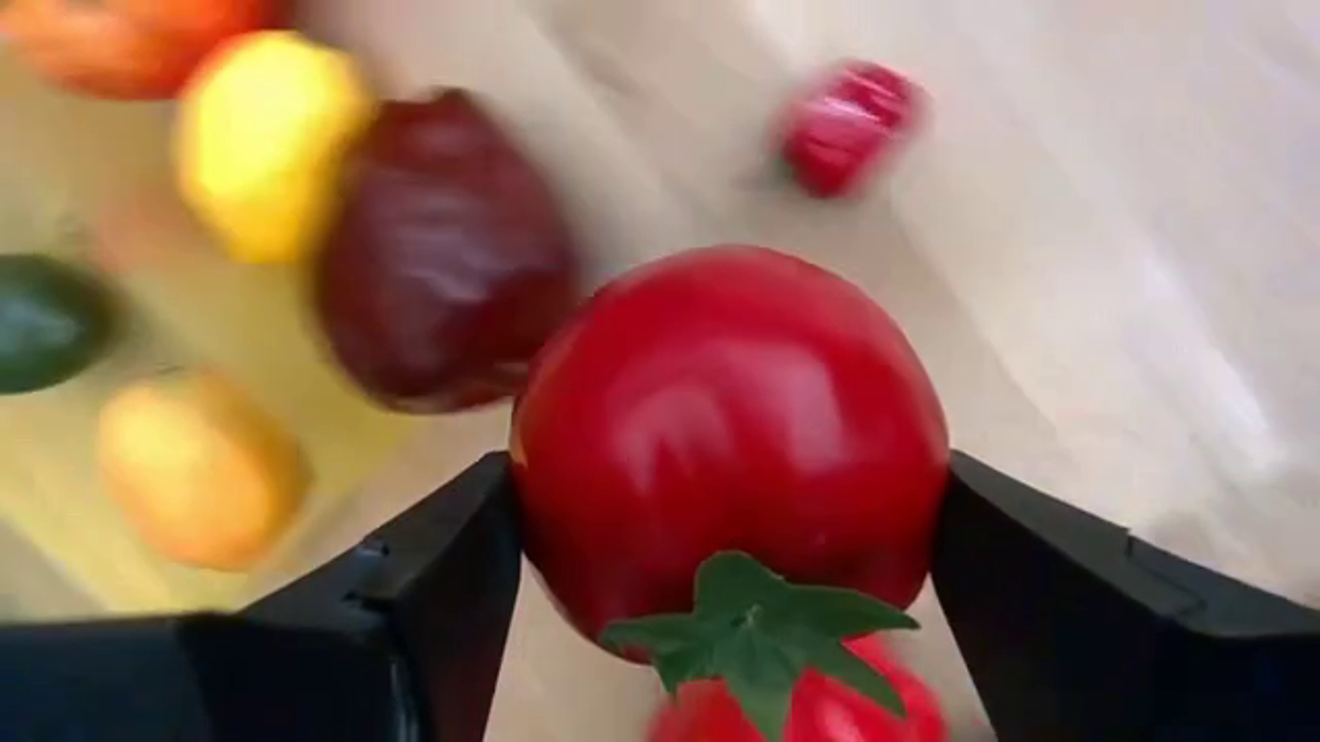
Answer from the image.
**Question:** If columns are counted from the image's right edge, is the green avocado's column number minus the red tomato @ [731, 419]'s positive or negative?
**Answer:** positive

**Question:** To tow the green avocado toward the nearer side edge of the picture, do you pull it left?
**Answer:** yes

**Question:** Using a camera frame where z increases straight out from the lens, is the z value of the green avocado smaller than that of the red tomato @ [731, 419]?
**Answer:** no

